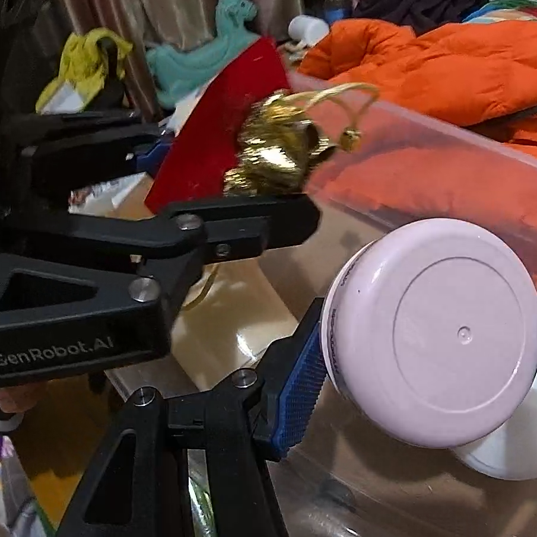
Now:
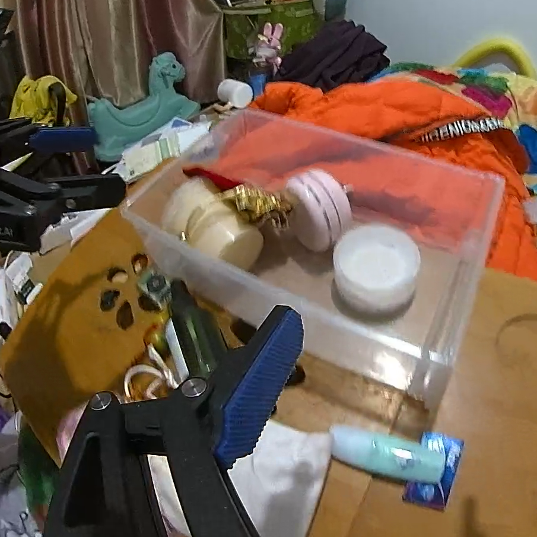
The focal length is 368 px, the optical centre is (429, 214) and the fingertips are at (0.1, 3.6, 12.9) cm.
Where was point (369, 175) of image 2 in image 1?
[507, 190]
